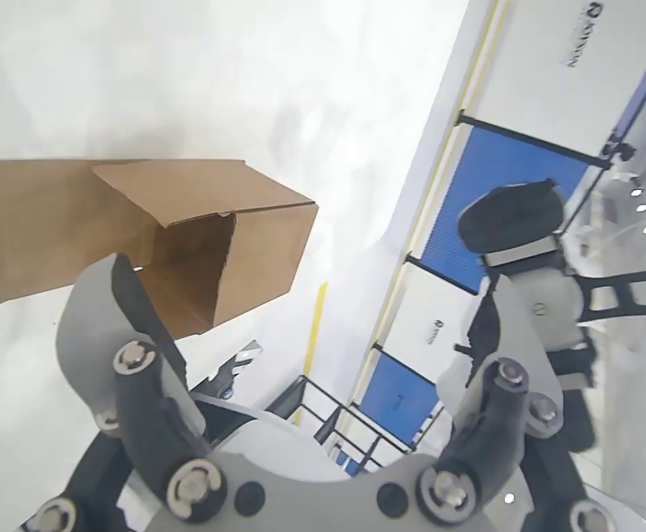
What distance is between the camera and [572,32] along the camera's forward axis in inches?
83.51

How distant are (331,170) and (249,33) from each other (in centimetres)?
19.4

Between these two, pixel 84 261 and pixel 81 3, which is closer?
pixel 81 3

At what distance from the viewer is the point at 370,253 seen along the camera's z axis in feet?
8.674

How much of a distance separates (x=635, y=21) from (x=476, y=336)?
9.971 ft

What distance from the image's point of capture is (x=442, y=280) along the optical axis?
11.785 feet

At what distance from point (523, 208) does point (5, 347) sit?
12.27 inches

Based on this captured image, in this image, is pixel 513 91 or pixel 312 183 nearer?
pixel 312 183

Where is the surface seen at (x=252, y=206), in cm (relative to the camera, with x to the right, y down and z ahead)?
(-4.0, -3.4, 19.0)

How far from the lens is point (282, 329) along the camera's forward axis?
6.610ft

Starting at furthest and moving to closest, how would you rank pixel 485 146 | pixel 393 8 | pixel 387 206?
pixel 485 146 → pixel 387 206 → pixel 393 8

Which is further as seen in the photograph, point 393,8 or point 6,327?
point 393,8

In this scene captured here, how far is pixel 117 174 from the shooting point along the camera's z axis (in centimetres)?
18.1

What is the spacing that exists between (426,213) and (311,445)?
3158mm

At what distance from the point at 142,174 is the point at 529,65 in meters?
3.062

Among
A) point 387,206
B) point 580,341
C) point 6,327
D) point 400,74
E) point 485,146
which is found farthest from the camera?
point 485,146

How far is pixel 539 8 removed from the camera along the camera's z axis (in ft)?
7.152

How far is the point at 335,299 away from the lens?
247.9 cm

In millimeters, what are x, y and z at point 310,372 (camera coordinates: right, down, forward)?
(-109, 898, 2828)

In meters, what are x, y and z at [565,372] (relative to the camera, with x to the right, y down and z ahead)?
(0.149, 0.066, 0.200)

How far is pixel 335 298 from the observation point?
8.134 ft

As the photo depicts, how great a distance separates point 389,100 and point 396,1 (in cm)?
11.2

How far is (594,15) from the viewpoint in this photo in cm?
200.7
